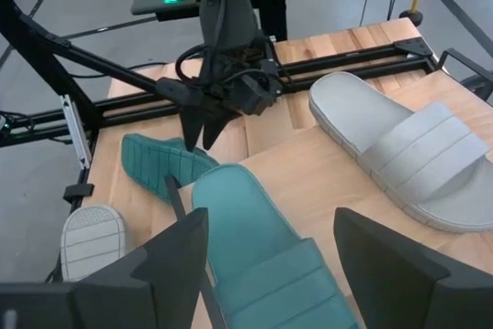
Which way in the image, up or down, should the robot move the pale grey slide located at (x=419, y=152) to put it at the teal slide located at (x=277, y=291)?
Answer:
down
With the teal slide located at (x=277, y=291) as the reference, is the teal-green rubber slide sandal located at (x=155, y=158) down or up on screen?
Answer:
up
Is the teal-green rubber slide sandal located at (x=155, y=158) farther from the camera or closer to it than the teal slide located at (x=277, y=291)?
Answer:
farther
